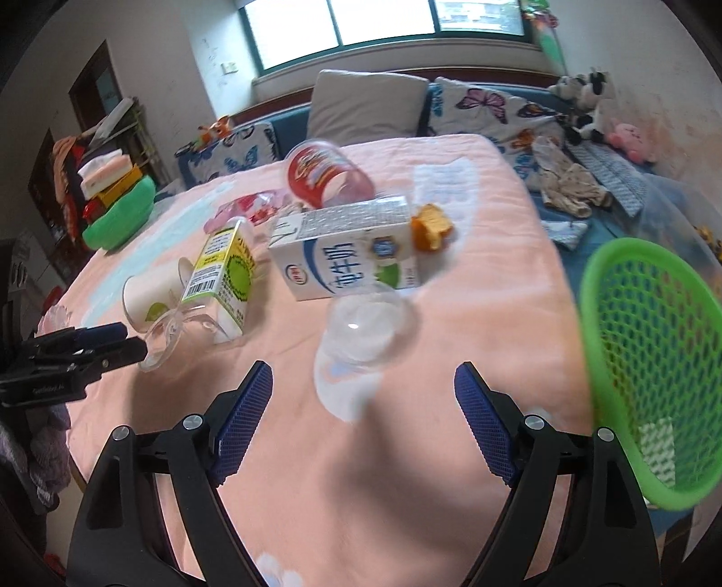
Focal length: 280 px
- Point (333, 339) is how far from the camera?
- 0.205 m
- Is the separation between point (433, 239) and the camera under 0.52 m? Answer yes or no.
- yes
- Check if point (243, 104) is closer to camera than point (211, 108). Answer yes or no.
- no
